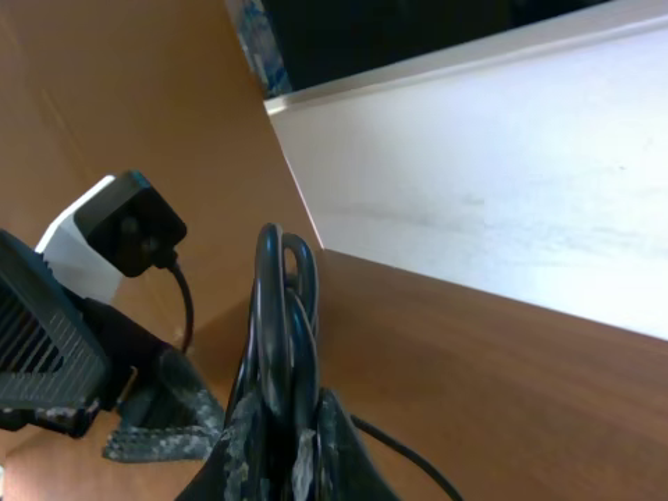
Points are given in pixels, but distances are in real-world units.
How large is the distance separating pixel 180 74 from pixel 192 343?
1.856ft

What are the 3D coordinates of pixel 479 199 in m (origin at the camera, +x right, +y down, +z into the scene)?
(0.215, -0.076, 0.690)

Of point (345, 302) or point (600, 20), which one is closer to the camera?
point (600, 20)

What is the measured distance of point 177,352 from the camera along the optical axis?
9.99 inches

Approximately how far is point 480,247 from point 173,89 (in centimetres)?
66.8

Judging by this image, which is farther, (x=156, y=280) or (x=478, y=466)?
(x=156, y=280)

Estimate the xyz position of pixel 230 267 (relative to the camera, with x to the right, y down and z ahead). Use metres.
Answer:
(-0.242, 0.040, 1.039)

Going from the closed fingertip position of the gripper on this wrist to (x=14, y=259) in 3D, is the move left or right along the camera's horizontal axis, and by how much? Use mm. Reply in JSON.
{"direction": "left", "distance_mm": 106}

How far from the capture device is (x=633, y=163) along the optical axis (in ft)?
1.639

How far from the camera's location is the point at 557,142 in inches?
21.78

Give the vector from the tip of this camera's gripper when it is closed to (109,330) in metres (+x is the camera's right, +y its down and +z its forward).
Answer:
(-0.109, 0.007, 0.129)

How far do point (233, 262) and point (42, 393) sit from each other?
3.013 ft

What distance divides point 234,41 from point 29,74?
0.409 m

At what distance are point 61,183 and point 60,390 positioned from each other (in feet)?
2.653

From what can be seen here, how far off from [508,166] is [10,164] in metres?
0.814

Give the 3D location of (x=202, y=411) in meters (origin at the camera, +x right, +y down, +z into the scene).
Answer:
(-0.067, 0.081, 0.224)

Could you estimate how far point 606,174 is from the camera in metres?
0.527

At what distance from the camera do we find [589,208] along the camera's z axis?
0.563 m

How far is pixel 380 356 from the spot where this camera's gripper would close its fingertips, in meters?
0.644

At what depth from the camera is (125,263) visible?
23.3 centimetres

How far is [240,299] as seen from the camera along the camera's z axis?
3.493 feet

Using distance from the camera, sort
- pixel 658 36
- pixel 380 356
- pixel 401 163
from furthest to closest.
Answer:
pixel 401 163 > pixel 380 356 > pixel 658 36

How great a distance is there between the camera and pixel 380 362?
0.710m

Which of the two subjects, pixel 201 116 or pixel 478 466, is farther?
pixel 201 116

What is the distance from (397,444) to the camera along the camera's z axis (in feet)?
1.845

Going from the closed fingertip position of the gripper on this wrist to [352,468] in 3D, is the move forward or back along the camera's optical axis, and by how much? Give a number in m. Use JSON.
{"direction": "back", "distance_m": 0.032}

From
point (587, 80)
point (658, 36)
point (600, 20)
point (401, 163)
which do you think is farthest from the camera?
point (401, 163)
